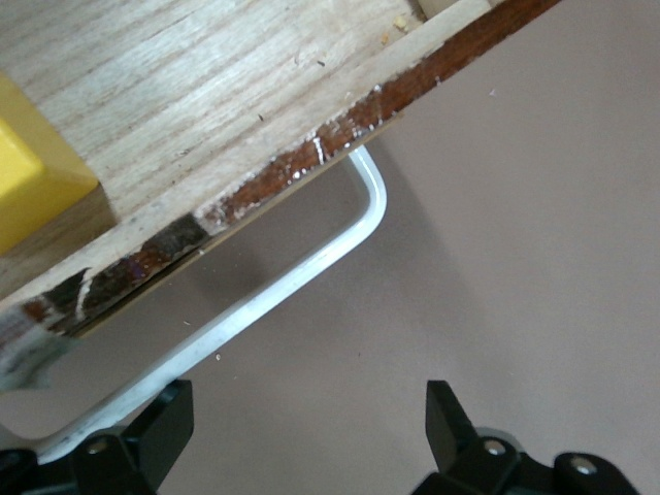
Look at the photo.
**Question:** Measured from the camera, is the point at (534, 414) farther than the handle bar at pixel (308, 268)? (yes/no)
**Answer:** yes

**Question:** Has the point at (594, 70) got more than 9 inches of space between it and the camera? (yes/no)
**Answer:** yes

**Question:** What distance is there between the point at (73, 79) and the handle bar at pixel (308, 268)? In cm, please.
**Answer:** 12 centimeters

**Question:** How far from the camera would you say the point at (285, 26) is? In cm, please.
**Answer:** 16 centimeters

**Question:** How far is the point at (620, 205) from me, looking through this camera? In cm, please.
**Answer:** 35 centimeters

